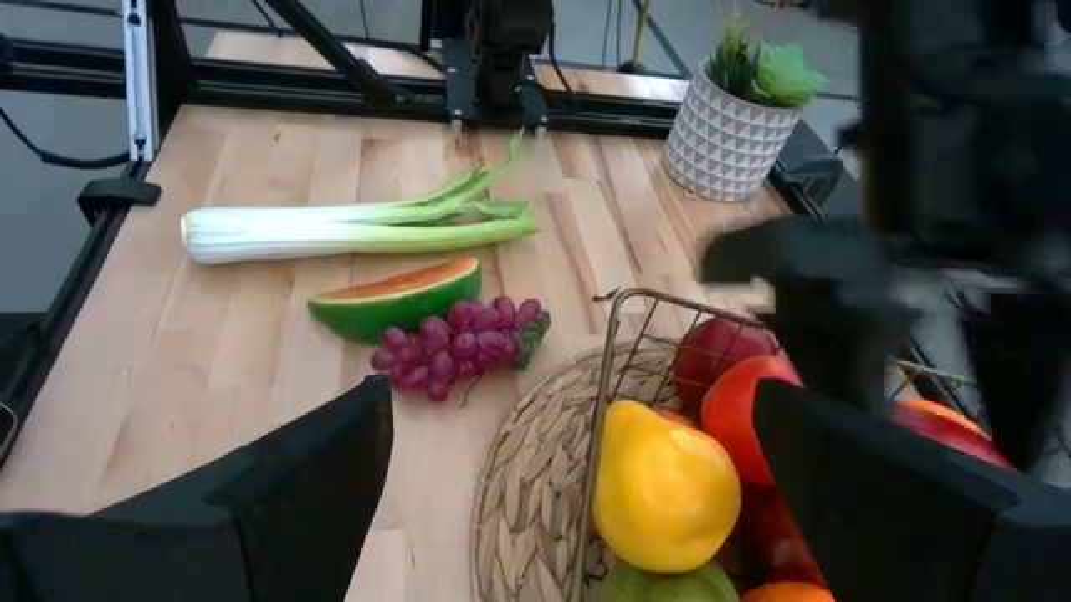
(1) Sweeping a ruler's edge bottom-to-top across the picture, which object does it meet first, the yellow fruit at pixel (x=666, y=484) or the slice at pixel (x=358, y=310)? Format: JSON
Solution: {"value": "the yellow fruit"}
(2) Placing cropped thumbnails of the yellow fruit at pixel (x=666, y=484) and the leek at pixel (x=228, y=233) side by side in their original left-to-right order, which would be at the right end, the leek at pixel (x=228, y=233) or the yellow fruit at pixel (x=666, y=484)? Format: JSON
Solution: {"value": "the yellow fruit"}
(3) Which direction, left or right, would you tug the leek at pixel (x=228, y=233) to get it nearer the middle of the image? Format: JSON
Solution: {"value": "right"}
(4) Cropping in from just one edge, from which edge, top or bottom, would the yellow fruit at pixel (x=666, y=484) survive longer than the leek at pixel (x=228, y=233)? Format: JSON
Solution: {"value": "top"}
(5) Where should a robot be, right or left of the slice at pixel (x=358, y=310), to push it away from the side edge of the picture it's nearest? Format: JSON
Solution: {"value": "left"}
